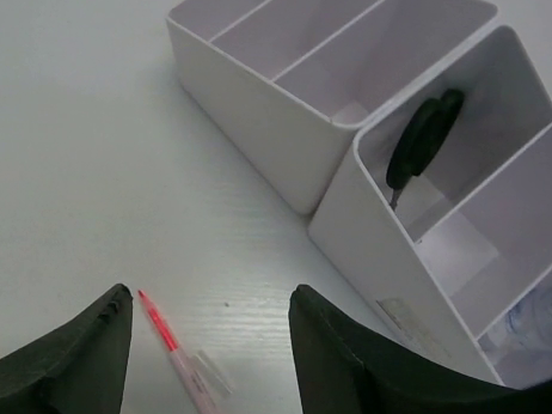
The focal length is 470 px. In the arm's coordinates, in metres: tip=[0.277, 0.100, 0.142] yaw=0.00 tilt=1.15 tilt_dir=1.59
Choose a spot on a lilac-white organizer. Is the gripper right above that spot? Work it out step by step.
Lilac-white organizer: pixel (344, 38)
Where the gripper would land: (224, 333)
Gap right in the picture ≈ 0.064 m
Gap up in the picture ≈ 0.133 m
Picture right, in the arm's axes = (cos(yaw), sin(yaw)) = (cos(0.00), sin(0.00)) = (1.000, 0.000)
Picture up, in the arm's axes = (-sin(yaw), cos(yaw)) = (0.000, 1.000)
Move = gap right × picture right + gap up × picture up = 0.064 × (1.000, 0.000) + 0.133 × (0.000, 1.000) = (0.064, 0.133) m
New position = tip + move = (0.277, 0.100) + (0.064, 0.133) = (0.341, 0.233) m
Length of the move = √(0.064² + 0.133²) = 0.148 m
Lined up (within 0.02 m)? 0.148 ≥ 0.02, so no
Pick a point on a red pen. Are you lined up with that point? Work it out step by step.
Red pen: pixel (190, 377)
Where the gripper would land: (224, 333)
Gap right in the picture ≈ -0.021 m
Gap up in the picture ≈ -0.026 m
Picture right, in the arm's axes = (cos(yaw), sin(yaw)) = (cos(0.00), sin(0.00)) = (1.000, 0.000)
Picture up, in the arm's axes = (-sin(yaw), cos(yaw)) = (0.000, 1.000)
Move = gap right × picture right + gap up × picture up = -0.021 × (1.000, 0.000) + (-0.026) × (0.000, 1.000) = (-0.021, -0.026) m
New position = tip + move = (0.277, 0.100) + (-0.021, -0.026) = (0.256, 0.074) m
Length of the move = √((-0.021)² + (-0.026)²) = 0.033 m
Lined up (within 0.02 m)? 0.033 ≥ 0.02, so no
